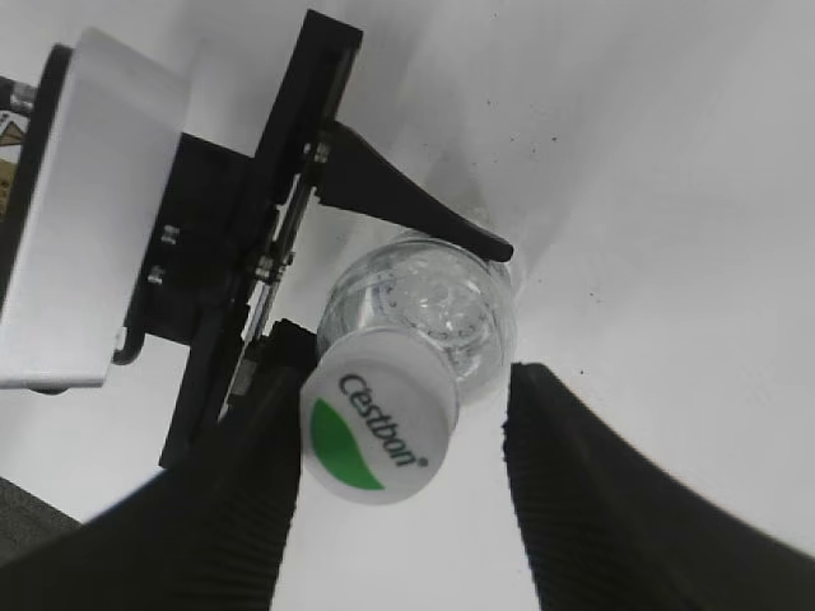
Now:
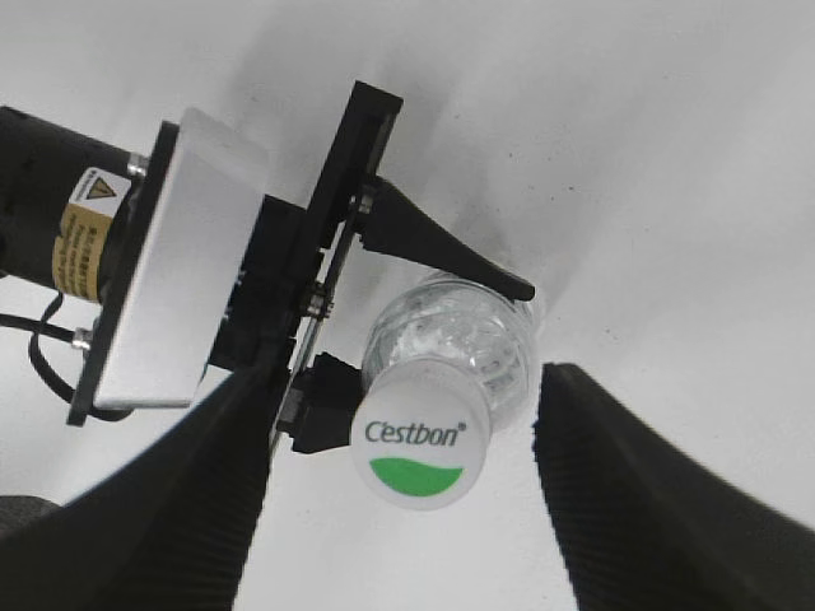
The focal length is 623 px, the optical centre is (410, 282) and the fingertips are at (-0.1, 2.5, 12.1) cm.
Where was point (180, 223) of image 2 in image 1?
[74, 166]
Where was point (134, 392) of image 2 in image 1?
[33, 369]
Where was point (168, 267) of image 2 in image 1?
[63, 218]
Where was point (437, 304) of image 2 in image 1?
[405, 266]
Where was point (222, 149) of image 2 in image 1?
[126, 77]
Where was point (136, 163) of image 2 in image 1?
[21, 95]
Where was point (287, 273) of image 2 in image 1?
[230, 231]
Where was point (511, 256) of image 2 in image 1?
[488, 213]
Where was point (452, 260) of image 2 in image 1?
[421, 217]
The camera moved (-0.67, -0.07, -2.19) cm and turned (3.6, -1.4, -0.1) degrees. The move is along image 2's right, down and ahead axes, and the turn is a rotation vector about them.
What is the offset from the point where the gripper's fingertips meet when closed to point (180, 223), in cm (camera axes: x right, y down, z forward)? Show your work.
Match in image 1: (74, 166)
Lens distortion: small
With the camera's turn undone = (74, 166) rotated by (-3.6, 1.4, 0.1) degrees = (97, 207)
Disparity in x = 97 - 180 = -83 px
Pixels from centre = 97 - 410 = -313 px
Depth = (focal length * move right - pixels from centre * move ahead) / disparity = (623 * (-0.67) - (-313) * (-2.19)) / (-83) = (-417.41 - 685.47) / (-83) = -1102.88 / (-83) = 13.3 cm
Right of the camera = (x - centre x) * depth / focal length = (180 - 410) * 13.3 / 623 = -4.9 cm
Down from the camera = (y - centre y) * depth / focal length = (223 - 282) * 13.3 / 623 = -1.3 cm
Offset = (right, down, depth) - fingertips = (-4.9, -1.3, 13.3) - (-0.1, 2.5, 12.1) = (-4.8, -3.8, 1.2) cm
Between the fingers? no
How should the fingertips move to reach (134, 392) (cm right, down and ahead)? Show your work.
Match in image 1: (33, 369)
Lens distortion: small
With the camera's turn undone = (33, 369) rotated by (-3.6, 1.4, 0.1) degrees = (49, 407)
Disparity in x = 49 - 134 = -85 px
Pixels from centre = 49 - 410 = -361 px
Depth = (focal length * move right - pixels from centre * move ahead) / disparity = (623 * (-0.67) - (-361) * (-2.19)) / (-85) = (-417.41 - 790.59) / (-85) = -1208 / (-85) = 14.2 cm
Right of the camera = (x - centre x) * depth / focal length = (134 - 410) * 14.2 / 623 = -6.3 cm
Down from the camera = (y - centre y) * depth / focal length = (392 - 282) * 14.2 / 623 = 2.5 cm
Offset = (right, down, depth) - fingertips = (-6.3, 2.5, 14.2) - (-0.1, 2.5, 12.1) = (-6.2, 0.0, 2.1) cm
Between the fingers? no
